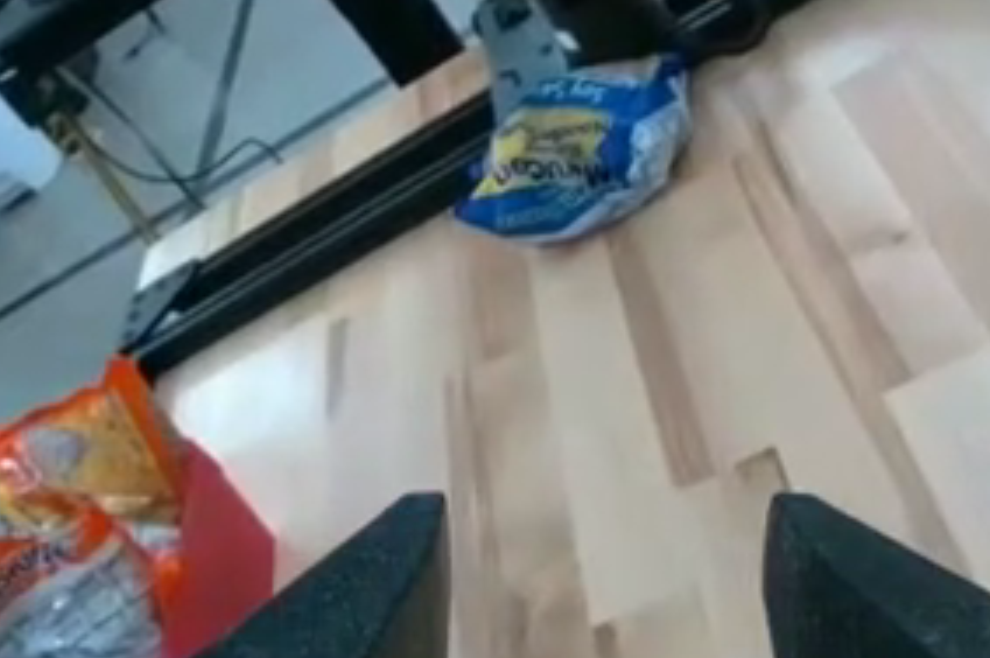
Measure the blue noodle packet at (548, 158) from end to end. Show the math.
Physical size ~ 11.2 cm
Edges: (473, 172), (687, 135)
Size in pixels = sqrt((687 - 473)**2 + (172 - 135)**2) = 217 px
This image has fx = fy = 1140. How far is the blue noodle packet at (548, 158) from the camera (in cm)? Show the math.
Distance = focal length * physical size / size in pixels = 1140 * 11.2 / 217 = 58.8 cm
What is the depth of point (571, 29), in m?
0.635
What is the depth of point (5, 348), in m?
3.389
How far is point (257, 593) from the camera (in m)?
0.527
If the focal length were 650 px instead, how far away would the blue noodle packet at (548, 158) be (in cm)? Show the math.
Distance = focal length * physical size / size in pixels = 650 * 11.2 / 217 = 33.5 cm
